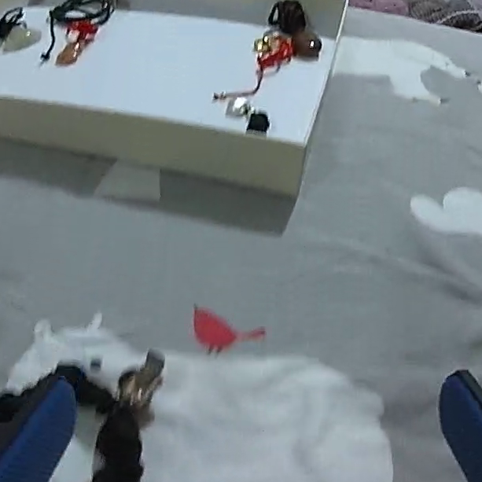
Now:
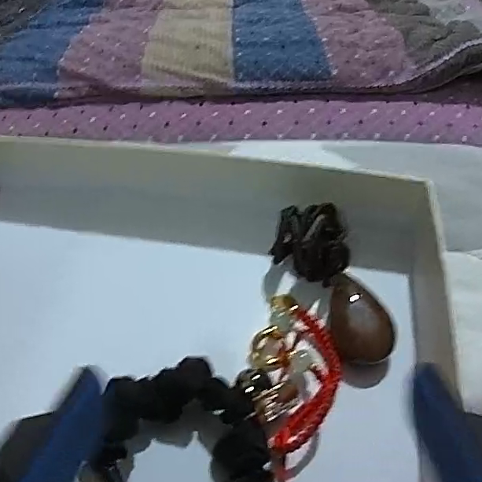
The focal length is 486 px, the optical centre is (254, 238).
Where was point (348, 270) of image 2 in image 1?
[306, 37]
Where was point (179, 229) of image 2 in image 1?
[227, 17]
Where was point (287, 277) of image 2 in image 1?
[276, 35]
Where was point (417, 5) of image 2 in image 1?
out of view
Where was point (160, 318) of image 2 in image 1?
[214, 40]
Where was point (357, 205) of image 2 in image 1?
[312, 9]
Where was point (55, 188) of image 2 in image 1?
out of view
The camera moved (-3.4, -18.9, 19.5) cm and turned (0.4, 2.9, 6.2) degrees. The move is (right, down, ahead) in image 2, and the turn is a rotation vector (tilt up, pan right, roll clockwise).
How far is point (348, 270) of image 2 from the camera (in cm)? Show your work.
Same point in image 1: (306, 37)
Lens distortion: too large to triangulate
Depth ≈ 20.4 cm
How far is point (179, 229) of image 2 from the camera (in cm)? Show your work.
Same point in image 1: (227, 17)
Lens distortion: too large to triangulate
Depth ≈ 21.2 cm
